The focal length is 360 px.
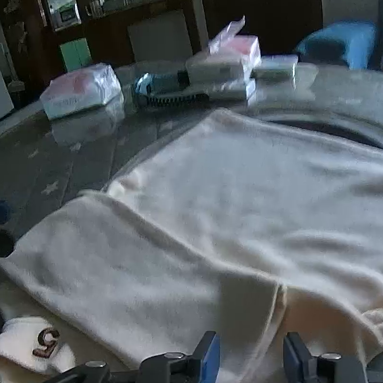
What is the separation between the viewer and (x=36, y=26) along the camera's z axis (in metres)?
3.680

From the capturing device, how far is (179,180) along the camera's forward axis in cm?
34.1

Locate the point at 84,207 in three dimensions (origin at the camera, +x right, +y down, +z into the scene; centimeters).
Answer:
(-8.8, 1.1, 28.2)

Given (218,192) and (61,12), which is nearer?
(218,192)

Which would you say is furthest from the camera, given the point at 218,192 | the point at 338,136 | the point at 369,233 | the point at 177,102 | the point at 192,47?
the point at 192,47

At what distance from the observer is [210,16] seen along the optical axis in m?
2.416

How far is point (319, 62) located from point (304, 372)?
1401 millimetres

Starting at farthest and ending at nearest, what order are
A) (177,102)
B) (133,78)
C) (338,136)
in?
(133,78)
(177,102)
(338,136)

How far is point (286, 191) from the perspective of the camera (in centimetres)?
29.0

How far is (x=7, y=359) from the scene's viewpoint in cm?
17.8

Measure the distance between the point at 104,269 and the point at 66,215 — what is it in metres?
0.073

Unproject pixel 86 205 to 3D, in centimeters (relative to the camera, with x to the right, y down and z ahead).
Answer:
(-8.6, 0.9, 28.4)

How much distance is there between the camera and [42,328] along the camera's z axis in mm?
205

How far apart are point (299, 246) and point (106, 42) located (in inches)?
112.10

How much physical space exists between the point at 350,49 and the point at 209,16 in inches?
57.37

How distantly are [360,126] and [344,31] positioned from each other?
1318 mm

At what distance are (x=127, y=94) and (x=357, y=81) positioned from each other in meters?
0.395

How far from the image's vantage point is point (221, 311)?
184mm

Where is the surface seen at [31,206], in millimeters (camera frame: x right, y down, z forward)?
(-184, 10, 380)

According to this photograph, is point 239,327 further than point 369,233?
No

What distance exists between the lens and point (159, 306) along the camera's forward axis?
0.194 m

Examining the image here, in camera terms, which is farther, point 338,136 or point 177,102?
point 177,102

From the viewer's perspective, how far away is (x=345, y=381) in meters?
0.068
